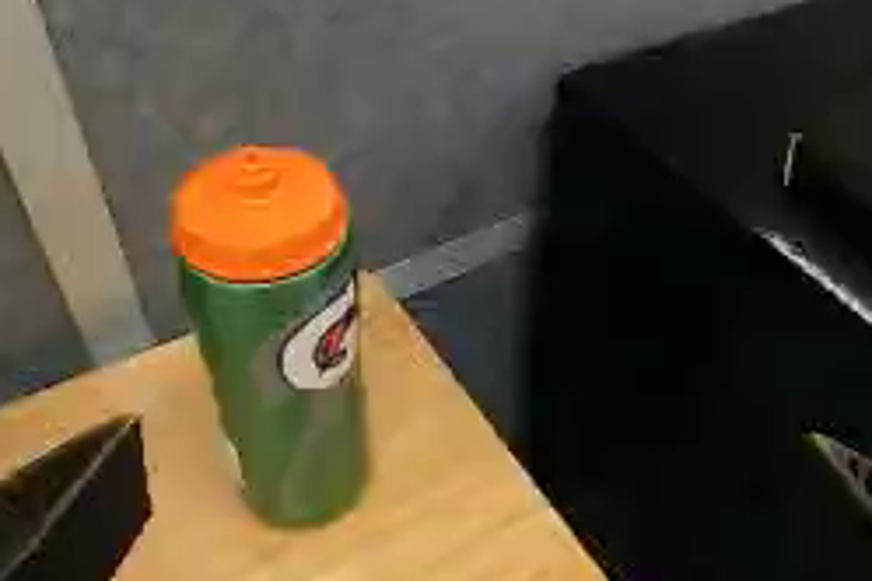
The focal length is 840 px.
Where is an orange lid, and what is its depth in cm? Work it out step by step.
Pixel: (264, 211)
Edge pixels: (173, 213), (348, 213)
Size in pixels = 348 - 173 = 175 px
True size ≈ 6.7 cm
Distance = focal length · true size / size in pixels = 840 · 6.7 / 175 = 32.2 cm
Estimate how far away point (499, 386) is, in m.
0.851
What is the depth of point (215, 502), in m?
0.457
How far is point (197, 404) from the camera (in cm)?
50.7
